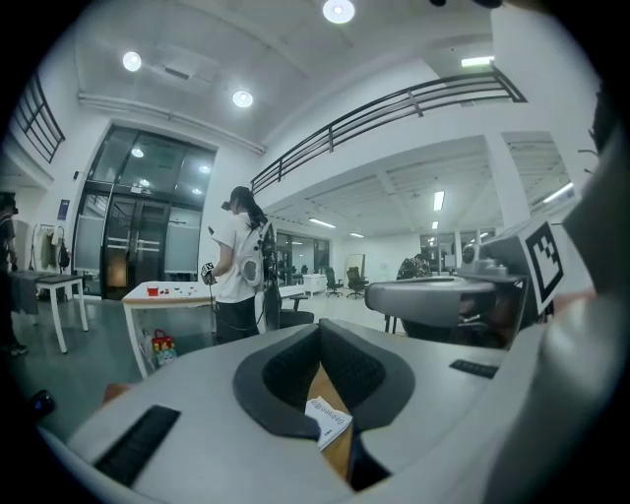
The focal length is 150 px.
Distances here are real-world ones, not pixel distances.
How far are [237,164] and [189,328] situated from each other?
406.6 centimetres

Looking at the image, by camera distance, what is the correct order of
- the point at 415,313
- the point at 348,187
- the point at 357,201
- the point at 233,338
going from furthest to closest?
the point at 357,201 > the point at 348,187 > the point at 233,338 > the point at 415,313

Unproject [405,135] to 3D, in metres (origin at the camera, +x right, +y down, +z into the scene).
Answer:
(1.012, -1.318, 1.298)

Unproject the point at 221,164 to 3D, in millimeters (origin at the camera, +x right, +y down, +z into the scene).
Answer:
(-2529, -2280, 3246)

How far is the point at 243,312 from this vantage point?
0.850 metres

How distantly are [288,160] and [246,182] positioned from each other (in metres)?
1.695

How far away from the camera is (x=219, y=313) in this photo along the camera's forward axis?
81.8 cm

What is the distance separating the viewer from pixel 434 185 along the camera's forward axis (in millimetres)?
2227

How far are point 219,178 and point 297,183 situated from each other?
2.470m

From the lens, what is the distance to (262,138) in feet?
11.627

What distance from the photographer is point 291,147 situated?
2941 millimetres

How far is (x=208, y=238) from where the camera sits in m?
3.178

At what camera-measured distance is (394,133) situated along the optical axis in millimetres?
1379

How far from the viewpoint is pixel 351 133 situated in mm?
1963

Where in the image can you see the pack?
(331, 419)

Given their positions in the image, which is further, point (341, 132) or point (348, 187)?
point (348, 187)

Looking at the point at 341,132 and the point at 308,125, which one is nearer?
the point at 341,132

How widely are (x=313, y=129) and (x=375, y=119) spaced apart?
137.7cm
